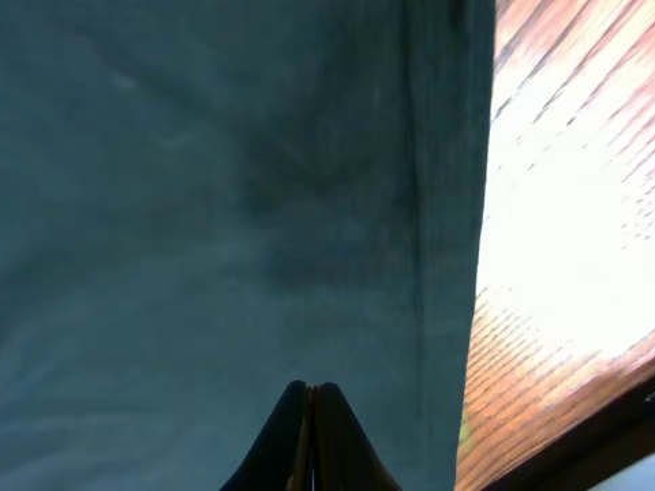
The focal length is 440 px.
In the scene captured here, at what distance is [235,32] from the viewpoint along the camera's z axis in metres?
0.124

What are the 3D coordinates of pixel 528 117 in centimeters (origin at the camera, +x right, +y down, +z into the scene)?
(6.2, -4.0, 13.9)

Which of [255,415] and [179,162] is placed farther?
[255,415]

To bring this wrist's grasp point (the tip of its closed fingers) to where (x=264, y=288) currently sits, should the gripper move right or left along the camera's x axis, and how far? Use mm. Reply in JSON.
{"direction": "left", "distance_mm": 21}

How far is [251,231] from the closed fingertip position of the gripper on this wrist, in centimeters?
7.8

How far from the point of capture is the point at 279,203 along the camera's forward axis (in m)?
0.152

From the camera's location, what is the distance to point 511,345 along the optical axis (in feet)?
0.621

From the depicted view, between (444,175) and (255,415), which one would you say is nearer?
(444,175)

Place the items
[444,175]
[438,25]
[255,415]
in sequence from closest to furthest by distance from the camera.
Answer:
[438,25] → [444,175] → [255,415]

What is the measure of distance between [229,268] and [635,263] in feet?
0.498

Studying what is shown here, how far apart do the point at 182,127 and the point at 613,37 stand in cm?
12.9

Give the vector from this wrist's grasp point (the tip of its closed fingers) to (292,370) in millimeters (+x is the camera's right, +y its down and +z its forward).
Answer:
(-12, 20, 99)

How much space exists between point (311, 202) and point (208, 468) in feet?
0.535

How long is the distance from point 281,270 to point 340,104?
65mm

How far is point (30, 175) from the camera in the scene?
145 mm

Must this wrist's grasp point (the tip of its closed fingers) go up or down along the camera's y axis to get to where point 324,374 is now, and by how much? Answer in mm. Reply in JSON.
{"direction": "down", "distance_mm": 22}

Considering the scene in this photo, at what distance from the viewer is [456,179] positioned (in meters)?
0.149

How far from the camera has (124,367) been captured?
191 millimetres

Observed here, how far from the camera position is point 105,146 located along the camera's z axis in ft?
0.460

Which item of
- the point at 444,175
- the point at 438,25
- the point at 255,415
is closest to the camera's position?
the point at 438,25

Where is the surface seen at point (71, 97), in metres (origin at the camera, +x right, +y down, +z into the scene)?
(-0.079, -0.045, 0.132)

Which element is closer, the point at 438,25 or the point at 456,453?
the point at 438,25

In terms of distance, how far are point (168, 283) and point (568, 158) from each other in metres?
0.148

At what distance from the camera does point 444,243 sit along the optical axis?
0.162 metres

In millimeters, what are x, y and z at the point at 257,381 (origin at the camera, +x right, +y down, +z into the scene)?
(-31, 61, 197)

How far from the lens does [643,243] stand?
164 mm

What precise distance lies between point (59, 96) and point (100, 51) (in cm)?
2.0
